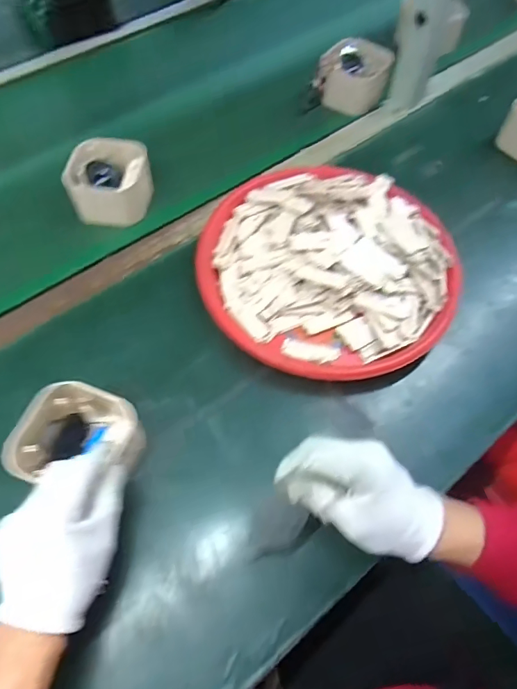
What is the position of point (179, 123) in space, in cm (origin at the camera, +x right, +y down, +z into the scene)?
(-13.2, -37.1, 77.1)

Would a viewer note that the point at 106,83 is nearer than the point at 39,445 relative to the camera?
No

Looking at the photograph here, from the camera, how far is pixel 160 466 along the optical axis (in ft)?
1.421

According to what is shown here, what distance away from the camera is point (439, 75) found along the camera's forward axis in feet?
2.636

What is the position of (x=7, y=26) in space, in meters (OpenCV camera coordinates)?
(-0.417, -0.528, 0.764)

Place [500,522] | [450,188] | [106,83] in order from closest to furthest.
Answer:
[500,522] → [450,188] → [106,83]

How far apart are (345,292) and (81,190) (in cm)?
34.1

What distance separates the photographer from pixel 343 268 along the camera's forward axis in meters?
0.504

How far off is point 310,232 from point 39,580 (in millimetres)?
428

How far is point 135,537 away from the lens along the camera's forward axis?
0.408 meters

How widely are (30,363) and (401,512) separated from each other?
0.388m

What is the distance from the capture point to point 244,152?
2.480ft

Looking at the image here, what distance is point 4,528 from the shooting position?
0.337 m

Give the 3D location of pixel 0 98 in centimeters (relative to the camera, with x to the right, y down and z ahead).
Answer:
(-43.6, -41.6, 77.6)

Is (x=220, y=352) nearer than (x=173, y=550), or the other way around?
(x=173, y=550)

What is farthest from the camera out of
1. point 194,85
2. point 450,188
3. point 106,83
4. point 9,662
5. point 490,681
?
point 106,83

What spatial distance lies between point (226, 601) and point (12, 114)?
2.749 ft

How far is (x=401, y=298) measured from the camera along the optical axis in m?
0.506

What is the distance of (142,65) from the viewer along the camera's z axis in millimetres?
875

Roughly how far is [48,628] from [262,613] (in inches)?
6.36

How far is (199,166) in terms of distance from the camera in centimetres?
76.8

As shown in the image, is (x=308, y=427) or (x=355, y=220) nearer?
(x=308, y=427)

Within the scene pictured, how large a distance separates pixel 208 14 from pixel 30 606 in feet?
3.279
